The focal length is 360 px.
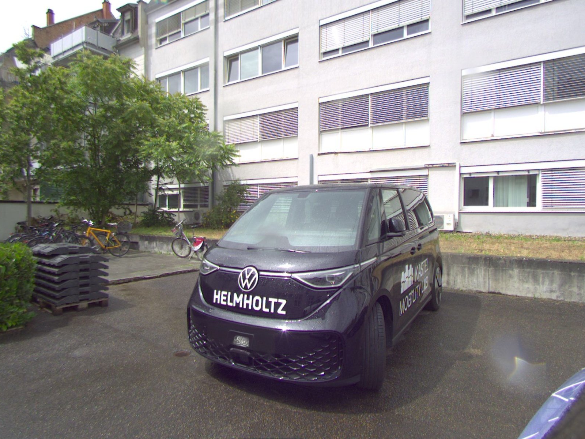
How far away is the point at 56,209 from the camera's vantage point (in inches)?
613

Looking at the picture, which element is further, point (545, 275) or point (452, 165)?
point (452, 165)

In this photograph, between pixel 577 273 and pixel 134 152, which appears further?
pixel 134 152

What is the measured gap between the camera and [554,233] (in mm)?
10990

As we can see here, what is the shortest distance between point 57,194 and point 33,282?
1335 cm

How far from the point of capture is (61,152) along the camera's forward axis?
1177 cm

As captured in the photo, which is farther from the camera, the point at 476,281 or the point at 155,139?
the point at 155,139

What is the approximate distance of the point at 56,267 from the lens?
528cm

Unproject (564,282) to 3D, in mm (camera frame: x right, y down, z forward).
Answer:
(4590, 1017, 6432)

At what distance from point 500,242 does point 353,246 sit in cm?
756

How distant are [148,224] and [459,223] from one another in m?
12.4

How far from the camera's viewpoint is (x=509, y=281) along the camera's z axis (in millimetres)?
6829

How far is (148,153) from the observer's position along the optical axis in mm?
14565

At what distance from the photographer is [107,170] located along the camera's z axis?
1359 centimetres

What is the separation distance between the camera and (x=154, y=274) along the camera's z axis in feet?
26.9

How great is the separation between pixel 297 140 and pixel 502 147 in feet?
24.6

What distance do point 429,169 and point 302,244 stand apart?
416 inches

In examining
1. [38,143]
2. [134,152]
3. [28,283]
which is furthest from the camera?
[134,152]

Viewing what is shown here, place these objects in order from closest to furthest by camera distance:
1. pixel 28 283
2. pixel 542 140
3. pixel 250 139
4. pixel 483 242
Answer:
1. pixel 28 283
2. pixel 483 242
3. pixel 542 140
4. pixel 250 139

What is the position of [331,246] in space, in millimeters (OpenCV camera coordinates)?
(330, 222, 3132)

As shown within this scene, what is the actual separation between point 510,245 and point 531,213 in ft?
12.9

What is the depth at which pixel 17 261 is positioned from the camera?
4603 millimetres

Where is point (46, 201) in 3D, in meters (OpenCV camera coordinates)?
(-10.06, -0.72, 14.25)
